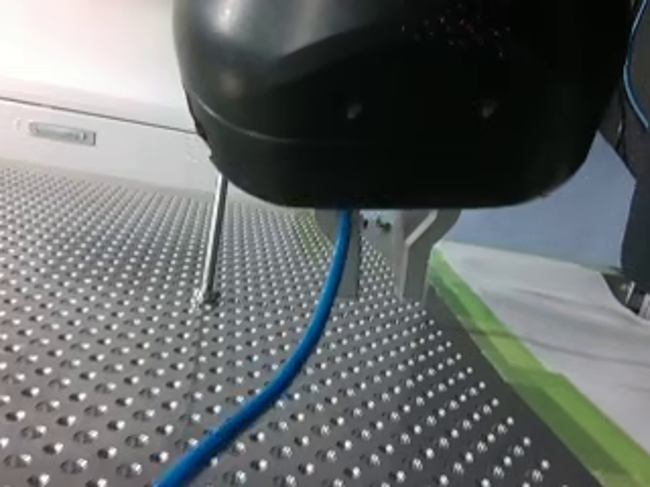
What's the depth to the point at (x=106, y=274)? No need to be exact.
0.43m

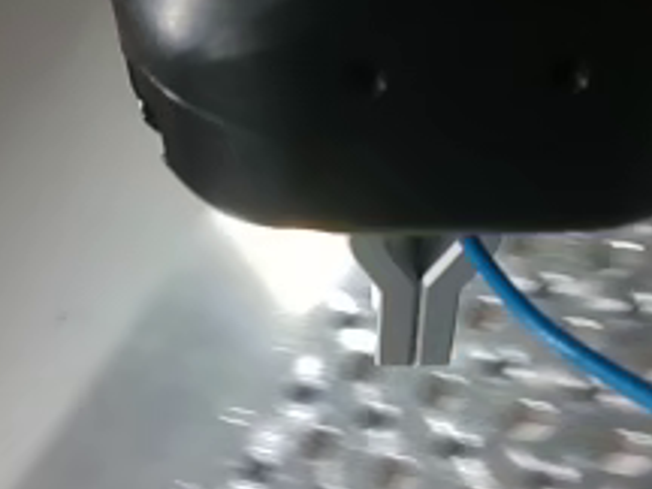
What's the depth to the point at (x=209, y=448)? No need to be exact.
0.21m

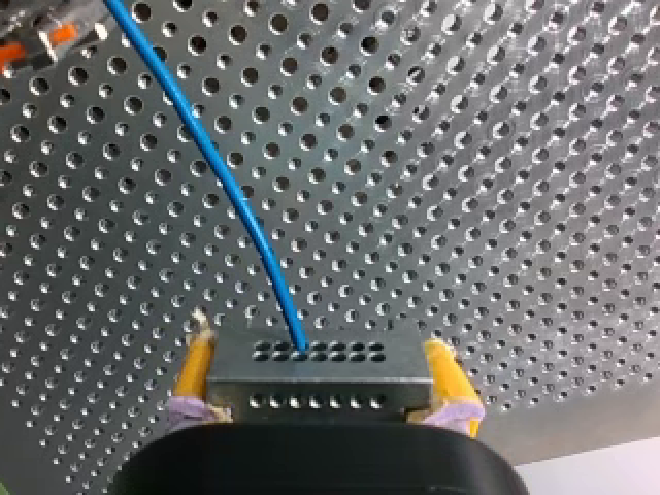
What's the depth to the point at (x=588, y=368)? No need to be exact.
0.44m

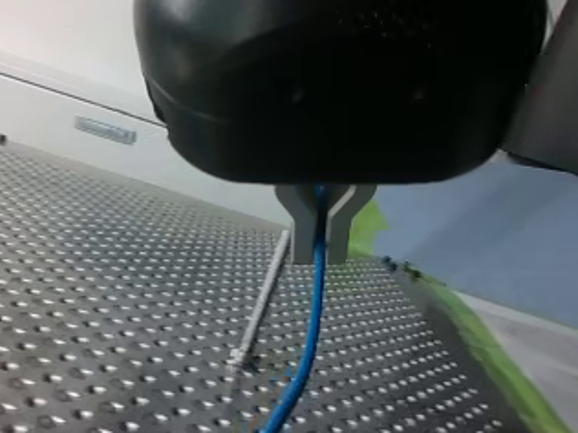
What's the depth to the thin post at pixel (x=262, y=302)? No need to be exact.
0.32m

